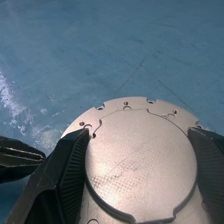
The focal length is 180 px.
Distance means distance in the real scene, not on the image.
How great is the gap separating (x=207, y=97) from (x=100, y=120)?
0.434 ft

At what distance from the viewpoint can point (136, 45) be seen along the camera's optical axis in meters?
0.258

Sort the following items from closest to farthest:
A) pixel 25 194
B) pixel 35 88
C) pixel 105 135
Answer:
pixel 25 194, pixel 105 135, pixel 35 88

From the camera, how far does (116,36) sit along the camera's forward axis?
0.273 metres

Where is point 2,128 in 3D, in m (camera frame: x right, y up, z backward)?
(-0.102, -0.015, -0.174)

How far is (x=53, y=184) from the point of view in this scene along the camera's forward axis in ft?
0.201

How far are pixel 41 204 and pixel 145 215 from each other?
0.042 metres

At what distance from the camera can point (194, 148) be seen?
3.75 inches

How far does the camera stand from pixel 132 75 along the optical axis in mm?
216

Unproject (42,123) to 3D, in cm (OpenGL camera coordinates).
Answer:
(-6.5, -1.1, -17.4)

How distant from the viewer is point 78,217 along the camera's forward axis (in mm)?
80

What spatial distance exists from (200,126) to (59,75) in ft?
0.557

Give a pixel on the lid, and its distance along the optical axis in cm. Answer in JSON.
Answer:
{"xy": [139, 154], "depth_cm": 9.2}

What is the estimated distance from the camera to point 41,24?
0.316m

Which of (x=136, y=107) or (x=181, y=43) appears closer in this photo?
(x=136, y=107)

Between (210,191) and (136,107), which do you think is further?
(136,107)

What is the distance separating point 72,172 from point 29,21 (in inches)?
13.25

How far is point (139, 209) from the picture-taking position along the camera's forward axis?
0.251ft
